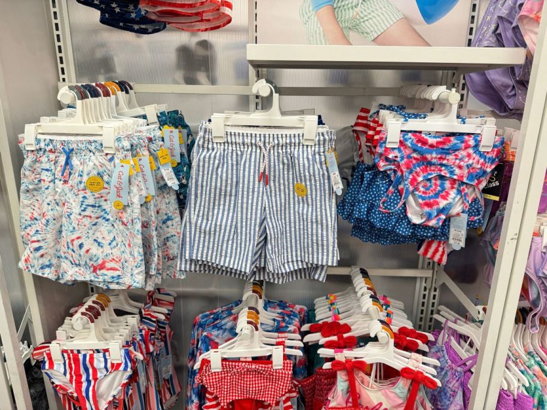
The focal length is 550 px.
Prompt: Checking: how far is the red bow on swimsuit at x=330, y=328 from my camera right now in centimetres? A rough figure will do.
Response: 136 centimeters.

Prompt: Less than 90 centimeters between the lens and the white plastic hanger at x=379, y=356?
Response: No.

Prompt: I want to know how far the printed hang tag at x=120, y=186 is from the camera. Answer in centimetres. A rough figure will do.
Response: 122 centimeters.

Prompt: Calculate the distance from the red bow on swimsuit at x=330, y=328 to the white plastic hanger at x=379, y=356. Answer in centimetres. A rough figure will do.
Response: 14 centimeters.

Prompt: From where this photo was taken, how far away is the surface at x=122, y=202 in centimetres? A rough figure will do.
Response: 123 centimeters.

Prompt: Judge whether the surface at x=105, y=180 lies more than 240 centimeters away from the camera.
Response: No.

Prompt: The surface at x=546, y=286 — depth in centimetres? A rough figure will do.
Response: 121 centimeters.

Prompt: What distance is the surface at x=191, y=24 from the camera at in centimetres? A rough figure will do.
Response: 136 centimeters.

